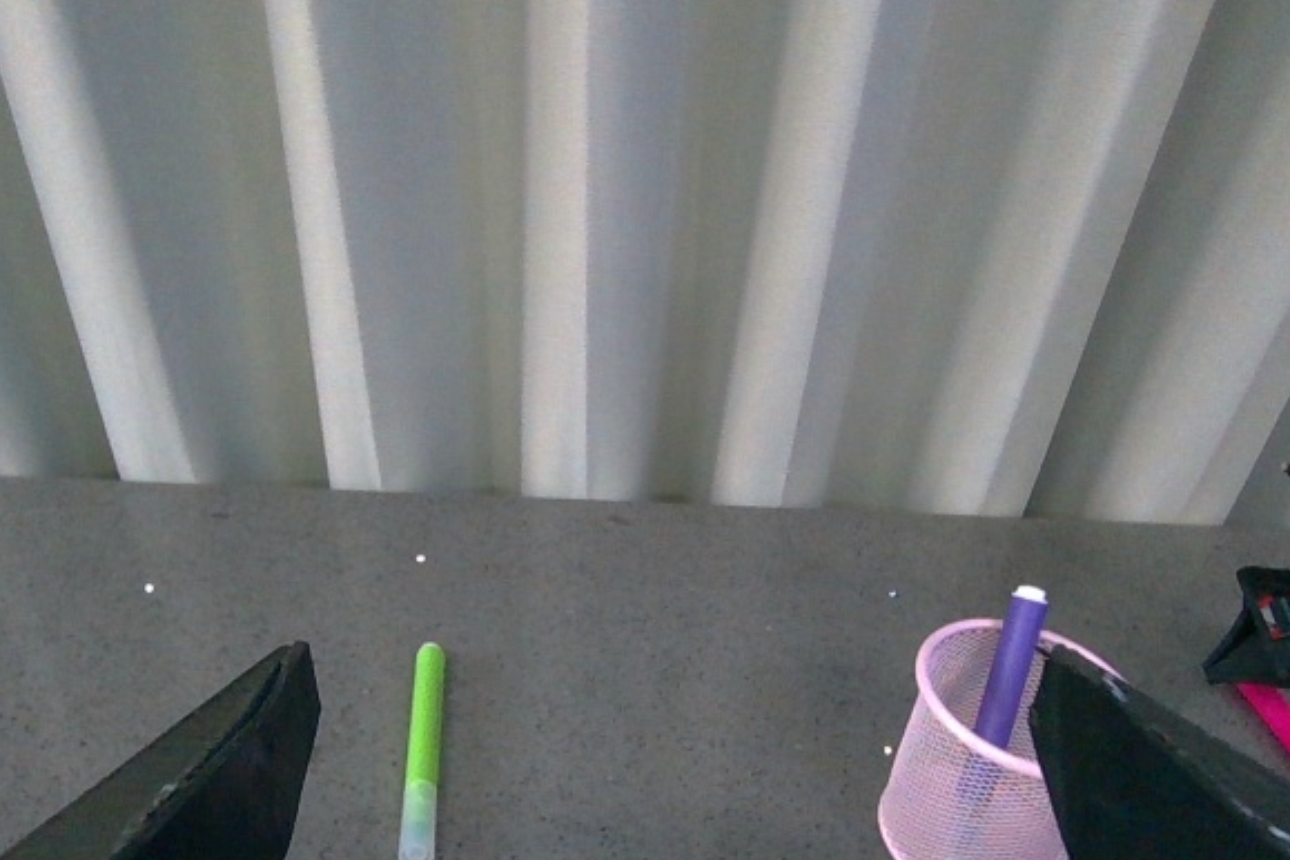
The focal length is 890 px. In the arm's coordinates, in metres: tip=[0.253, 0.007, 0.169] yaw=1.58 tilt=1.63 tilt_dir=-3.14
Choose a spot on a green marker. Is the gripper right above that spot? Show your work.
Green marker: pixel (424, 738)
Spot straight below the gripper: below the image
Error right in the image ≈ -0.081 m
Error up in the image ≈ 0.264 m
Image right, in the arm's axes = (cos(yaw), sin(yaw)) = (cos(1.58), sin(1.58)) = (-0.009, 1.000)
Image up, in the arm's axes = (-sin(yaw), cos(yaw)) = (-1.000, -0.009)
Move = error right × image right + error up × image up = -0.081 × (-0.009, 1.000) + 0.264 × (-1.000, -0.009) = (-0.263, -0.083) m
New position = tip + move = (0.253, 0.007) + (-0.263, -0.083) = (-0.010, -0.076) m
Distance to move = √((-0.263)² + (-0.083)²) = 0.276 m
Lined up (within 0.02 m)? 0.276 ≥ 0.02, so no
